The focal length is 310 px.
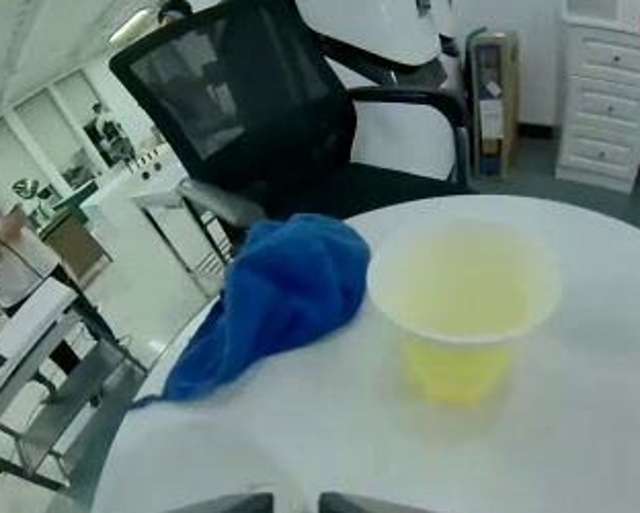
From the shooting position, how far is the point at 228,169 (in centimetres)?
70.6

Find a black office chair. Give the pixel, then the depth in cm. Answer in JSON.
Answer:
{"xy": [253, 87], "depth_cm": 73.8}

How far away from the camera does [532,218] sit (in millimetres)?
245

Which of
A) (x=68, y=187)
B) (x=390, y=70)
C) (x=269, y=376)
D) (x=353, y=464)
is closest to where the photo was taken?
(x=353, y=464)

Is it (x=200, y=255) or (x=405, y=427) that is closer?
(x=405, y=427)

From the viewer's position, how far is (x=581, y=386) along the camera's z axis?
0.428ft

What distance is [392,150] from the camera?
0.927m

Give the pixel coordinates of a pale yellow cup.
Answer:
(464, 304)

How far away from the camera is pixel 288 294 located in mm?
209

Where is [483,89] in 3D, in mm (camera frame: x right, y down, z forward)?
(708, -763, 1279)

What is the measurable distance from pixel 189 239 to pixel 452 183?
1980mm

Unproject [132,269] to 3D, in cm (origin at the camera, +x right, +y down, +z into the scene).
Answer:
(-156.4, 4.9, 234.7)

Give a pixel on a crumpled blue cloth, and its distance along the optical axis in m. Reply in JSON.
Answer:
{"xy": [277, 294], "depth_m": 0.208}

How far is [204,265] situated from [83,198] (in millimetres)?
3827

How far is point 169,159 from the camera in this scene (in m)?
3.343

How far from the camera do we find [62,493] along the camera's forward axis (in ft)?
2.608

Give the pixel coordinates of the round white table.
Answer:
(634,477)

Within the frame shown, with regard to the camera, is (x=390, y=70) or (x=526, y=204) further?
(x=390, y=70)

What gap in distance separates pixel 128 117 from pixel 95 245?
347.9 centimetres

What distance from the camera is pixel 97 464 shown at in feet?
2.879

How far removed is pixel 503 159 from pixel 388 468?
1.678 meters
